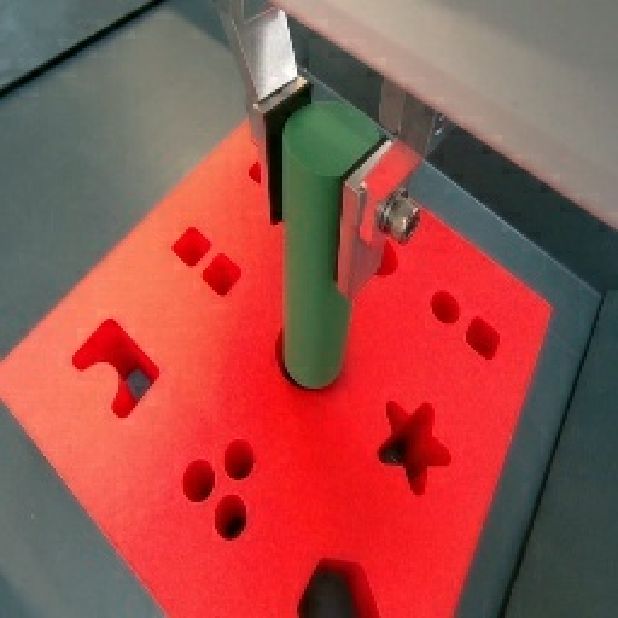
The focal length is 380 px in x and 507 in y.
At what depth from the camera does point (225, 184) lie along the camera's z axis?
0.253 metres

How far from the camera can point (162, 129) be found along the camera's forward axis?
0.342 meters

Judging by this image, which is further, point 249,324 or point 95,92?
point 95,92

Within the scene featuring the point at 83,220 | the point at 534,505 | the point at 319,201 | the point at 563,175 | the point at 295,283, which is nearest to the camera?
the point at 563,175

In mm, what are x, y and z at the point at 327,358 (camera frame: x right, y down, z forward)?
(12, 17, 176)

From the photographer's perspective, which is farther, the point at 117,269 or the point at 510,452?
the point at 510,452

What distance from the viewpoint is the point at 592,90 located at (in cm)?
5.5

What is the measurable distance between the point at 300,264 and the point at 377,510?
10.0 cm

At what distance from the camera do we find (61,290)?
26.8 cm

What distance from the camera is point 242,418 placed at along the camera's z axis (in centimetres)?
19.2

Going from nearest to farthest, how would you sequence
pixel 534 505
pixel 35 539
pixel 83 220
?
pixel 35 539, pixel 534 505, pixel 83 220

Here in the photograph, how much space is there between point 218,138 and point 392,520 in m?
0.279

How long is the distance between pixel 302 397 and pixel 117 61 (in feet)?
1.112

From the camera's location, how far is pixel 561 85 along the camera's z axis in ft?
0.188

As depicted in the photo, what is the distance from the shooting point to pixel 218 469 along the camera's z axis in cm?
18.1

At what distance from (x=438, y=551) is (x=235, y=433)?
0.105m

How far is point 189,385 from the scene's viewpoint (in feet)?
0.643

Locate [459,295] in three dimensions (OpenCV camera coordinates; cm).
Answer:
(9.8, -0.6, 23.3)

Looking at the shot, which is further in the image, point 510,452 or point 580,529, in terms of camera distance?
point 510,452

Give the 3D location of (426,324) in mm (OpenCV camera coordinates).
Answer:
(74, 7, 223)

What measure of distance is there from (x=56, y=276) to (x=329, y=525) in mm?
235

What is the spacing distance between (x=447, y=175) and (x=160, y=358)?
0.277m

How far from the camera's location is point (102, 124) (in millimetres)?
338
